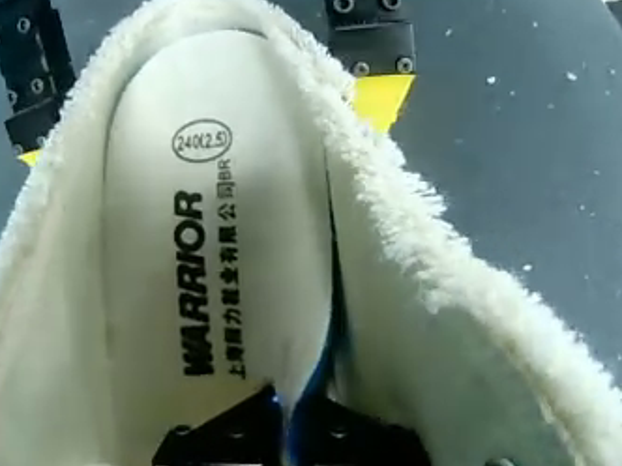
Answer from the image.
Order the spot at pixel (540, 115) and the spot at pixel (188, 380) by distance to the camera: which is closest?
It's the spot at pixel (188, 380).
From the camera, how far is the spot at pixel (323, 242)?
The camera is 10 centimeters from the spot at pixel (323, 242).
Which one's further back, the spot at pixel (231, 103) or the spot at pixel (473, 103)?
The spot at pixel (473, 103) is the farther one.
Compute the depth of the spot at pixel (222, 45) in camera coordinates.
10 centimeters or so.
Estimate the distance between the camera and the spot at pixel (199, 373).
The spot at pixel (199, 373) sits about 10 centimeters away.
